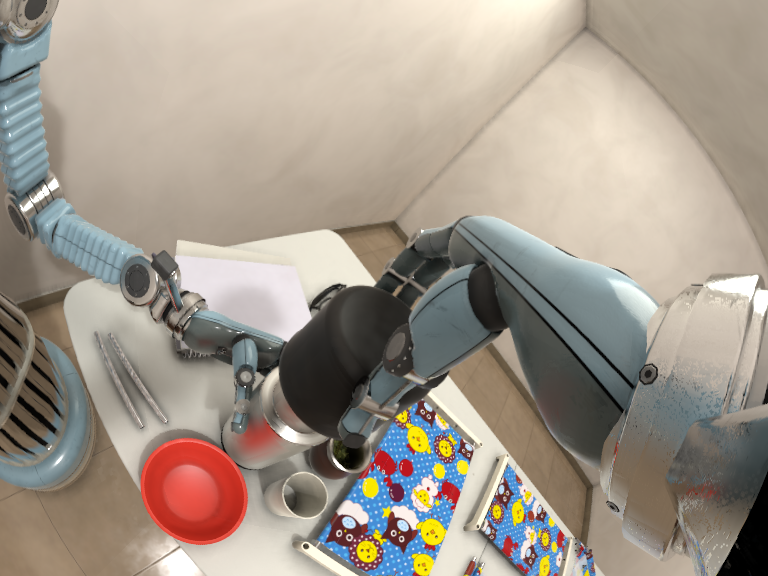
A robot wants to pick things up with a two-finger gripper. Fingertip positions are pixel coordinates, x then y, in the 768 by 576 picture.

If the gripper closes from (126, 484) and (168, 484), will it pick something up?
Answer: Yes

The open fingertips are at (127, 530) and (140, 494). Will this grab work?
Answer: No

